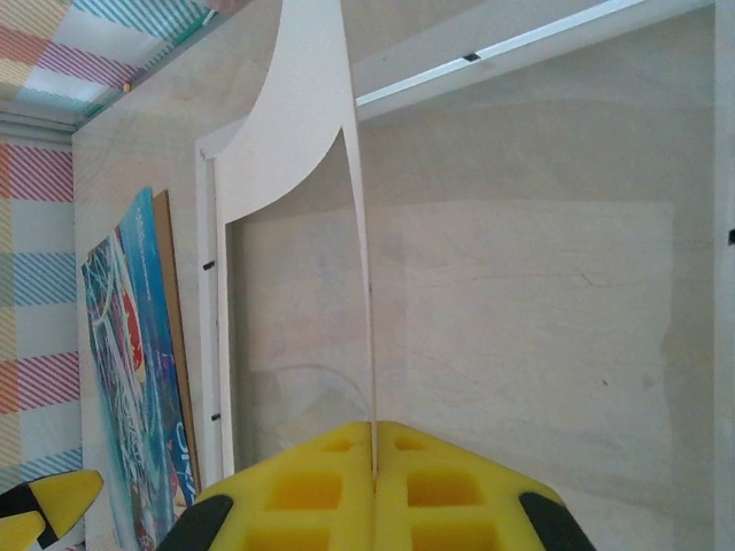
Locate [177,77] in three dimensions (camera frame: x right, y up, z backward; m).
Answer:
(-0.175, 0.189, -0.423)

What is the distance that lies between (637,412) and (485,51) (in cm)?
15.7

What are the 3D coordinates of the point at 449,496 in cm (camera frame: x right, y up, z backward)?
(1.4, -3.6, -7.3)

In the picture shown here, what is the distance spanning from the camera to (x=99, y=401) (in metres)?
0.66

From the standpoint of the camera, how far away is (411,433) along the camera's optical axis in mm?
84

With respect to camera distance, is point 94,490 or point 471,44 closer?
point 471,44

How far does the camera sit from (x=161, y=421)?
1.589 feet

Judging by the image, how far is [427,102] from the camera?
0.22 metres

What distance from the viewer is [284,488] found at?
0.232 ft

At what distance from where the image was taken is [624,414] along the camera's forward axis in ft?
0.54

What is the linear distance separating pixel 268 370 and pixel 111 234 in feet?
1.24

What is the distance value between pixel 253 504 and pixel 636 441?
154mm

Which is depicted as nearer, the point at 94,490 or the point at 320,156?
the point at 320,156

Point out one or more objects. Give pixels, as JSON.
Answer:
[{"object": "mat", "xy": [301, 115]}]

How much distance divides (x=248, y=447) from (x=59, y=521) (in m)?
0.22

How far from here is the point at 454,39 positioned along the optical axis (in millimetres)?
207

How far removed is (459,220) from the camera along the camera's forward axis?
210 mm

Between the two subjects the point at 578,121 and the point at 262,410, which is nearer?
the point at 578,121
